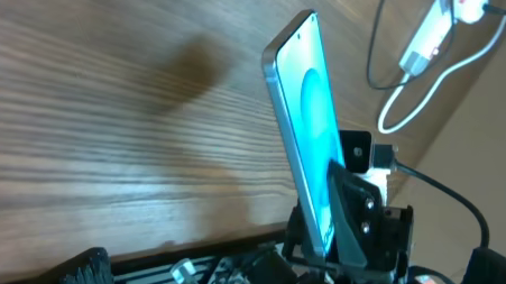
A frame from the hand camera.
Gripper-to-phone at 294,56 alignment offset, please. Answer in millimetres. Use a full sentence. Move 2 mm right and 27 mm up to align with the phone at 294,56.
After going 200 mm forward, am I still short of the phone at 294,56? no
